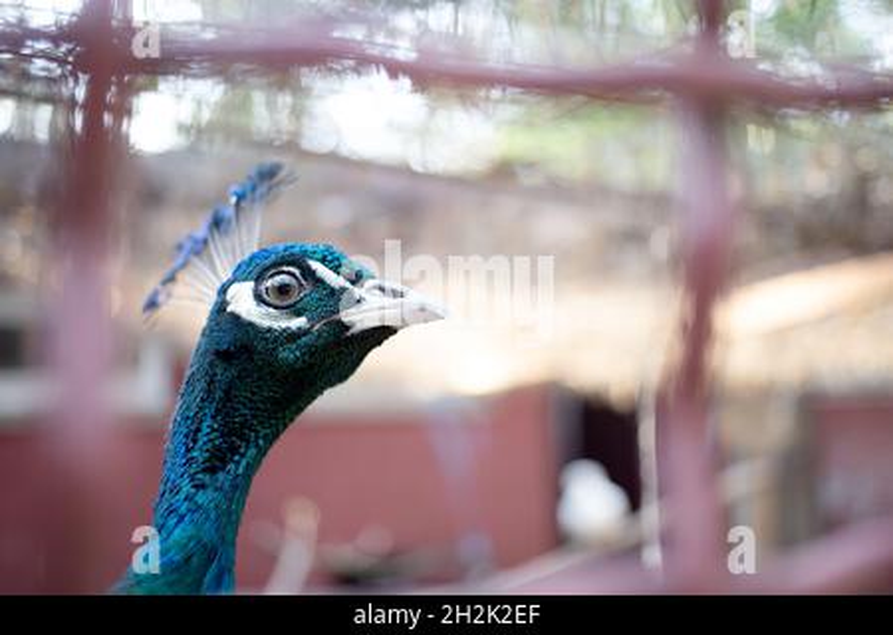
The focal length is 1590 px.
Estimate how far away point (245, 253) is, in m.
0.610
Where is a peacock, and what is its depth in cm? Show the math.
Location: (253, 370)
Endpoints: (169, 592), (292, 179)
Span in the image = sqrt((292 - 169)**2 + (592 - 179)**2) = 431 px
True span ~ 16.5 cm
Distance from the camera = focal length * true span / span in the image = 1590 * 16.5 / 431 = 60.9 cm
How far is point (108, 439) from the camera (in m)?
0.495
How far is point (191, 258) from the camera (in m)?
0.625
